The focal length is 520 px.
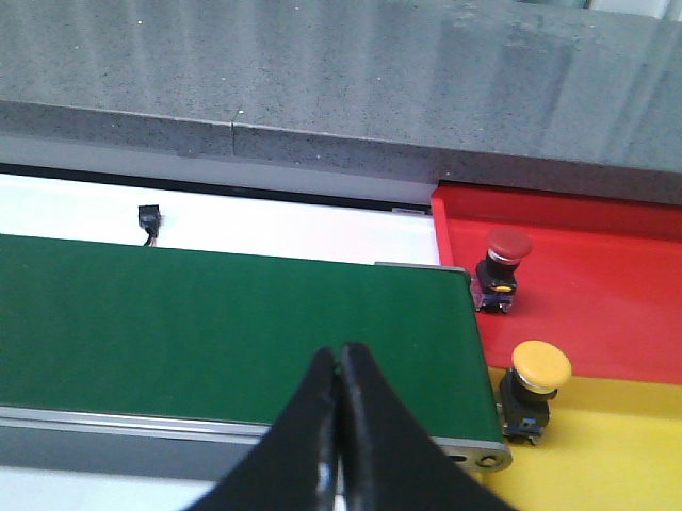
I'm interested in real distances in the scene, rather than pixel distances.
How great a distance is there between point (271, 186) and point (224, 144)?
0.259ft

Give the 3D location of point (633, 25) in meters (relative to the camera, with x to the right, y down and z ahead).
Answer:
(0.533, -0.393, 0.953)

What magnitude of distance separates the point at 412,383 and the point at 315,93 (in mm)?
388

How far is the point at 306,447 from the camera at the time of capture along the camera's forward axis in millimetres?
74

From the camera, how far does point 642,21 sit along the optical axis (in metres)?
0.978

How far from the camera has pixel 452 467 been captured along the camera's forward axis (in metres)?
0.069

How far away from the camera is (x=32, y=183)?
1.958 feet

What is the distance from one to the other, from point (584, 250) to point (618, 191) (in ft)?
0.230

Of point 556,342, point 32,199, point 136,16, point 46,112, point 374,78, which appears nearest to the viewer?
point 556,342

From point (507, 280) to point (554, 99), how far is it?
12.26 inches

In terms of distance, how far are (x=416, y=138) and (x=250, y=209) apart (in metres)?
0.196

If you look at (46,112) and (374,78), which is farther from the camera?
(374,78)

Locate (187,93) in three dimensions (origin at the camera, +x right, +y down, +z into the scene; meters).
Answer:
(-0.166, -0.165, 0.579)

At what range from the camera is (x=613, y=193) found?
55.2cm

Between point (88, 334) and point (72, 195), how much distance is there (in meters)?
0.294

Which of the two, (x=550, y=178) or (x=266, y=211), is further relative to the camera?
(x=266, y=211)

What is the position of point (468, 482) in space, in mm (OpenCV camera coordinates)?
(16, 30, 65)

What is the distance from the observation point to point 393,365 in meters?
0.349

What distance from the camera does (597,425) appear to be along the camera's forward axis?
40.2cm

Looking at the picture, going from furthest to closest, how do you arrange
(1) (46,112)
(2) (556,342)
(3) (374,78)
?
(3) (374,78), (1) (46,112), (2) (556,342)

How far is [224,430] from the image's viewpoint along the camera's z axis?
30.9cm

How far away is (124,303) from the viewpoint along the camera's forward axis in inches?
14.60

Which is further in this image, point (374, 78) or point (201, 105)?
point (374, 78)
